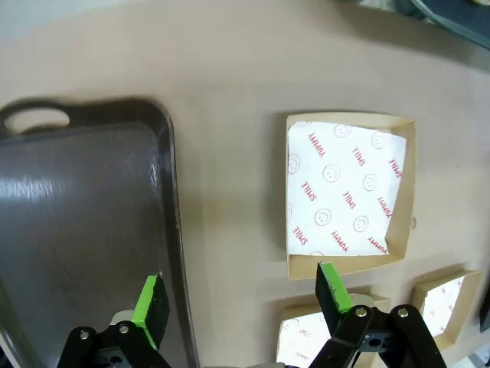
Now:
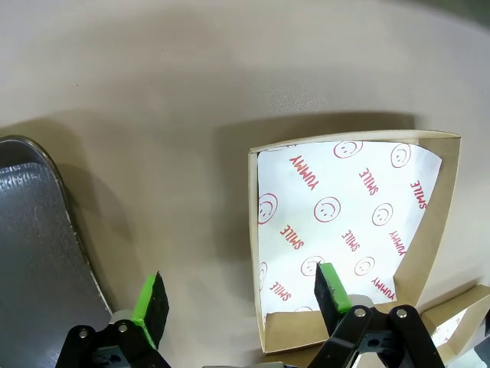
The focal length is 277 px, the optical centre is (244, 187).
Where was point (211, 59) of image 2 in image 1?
[264, 73]
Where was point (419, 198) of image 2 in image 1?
[395, 170]
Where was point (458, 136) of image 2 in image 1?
[413, 121]
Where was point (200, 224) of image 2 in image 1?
[249, 175]
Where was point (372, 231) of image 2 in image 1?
[364, 194]
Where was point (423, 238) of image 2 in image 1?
[402, 201]
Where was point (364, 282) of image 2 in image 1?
[362, 239]
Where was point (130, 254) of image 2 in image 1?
[197, 196]
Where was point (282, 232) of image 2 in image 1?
[302, 186]
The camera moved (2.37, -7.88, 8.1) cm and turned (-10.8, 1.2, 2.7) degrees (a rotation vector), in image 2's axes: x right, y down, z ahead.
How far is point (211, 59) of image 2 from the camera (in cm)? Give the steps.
In image 1: (264, 73)
Lens distortion: too large to triangulate
Estimated depth ≈ 12.9 cm
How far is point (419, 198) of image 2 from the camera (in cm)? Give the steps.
In image 1: (395, 170)
Lens distortion: too large to triangulate
Estimated depth ≈ 17.1 cm
